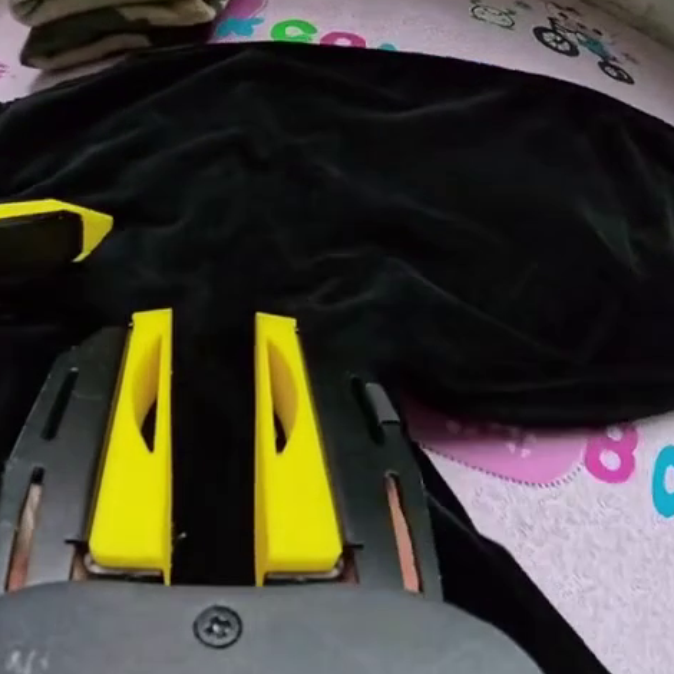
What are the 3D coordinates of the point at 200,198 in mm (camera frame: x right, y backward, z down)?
(-92, -257, -96)

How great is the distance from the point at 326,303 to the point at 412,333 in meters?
0.052

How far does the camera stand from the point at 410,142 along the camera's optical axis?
0.292m

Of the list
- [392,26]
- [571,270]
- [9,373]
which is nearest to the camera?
[9,373]

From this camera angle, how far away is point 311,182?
270 millimetres

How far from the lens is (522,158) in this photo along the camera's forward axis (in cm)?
30.2

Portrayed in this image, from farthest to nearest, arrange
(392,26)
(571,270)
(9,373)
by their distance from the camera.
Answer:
(392,26) → (571,270) → (9,373)

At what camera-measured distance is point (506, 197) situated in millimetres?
285

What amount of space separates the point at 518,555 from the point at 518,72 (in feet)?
1.292

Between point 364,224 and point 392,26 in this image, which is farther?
point 392,26

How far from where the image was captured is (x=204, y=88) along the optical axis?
0.287 meters

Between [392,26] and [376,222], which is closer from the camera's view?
[376,222]

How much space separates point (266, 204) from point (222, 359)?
11.1 cm

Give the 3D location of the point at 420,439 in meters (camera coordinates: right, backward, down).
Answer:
(0.049, -0.230, 0.058)

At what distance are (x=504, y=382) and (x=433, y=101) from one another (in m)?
0.235

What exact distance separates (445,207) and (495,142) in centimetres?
9.1

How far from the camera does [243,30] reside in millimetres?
355

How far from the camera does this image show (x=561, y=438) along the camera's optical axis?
0.240 meters

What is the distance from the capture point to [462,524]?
0.205 metres

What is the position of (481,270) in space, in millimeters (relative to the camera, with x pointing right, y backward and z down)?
(95, -261, -41)

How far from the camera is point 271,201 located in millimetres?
262

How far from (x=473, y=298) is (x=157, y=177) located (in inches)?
9.18

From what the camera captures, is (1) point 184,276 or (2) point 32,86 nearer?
(1) point 184,276
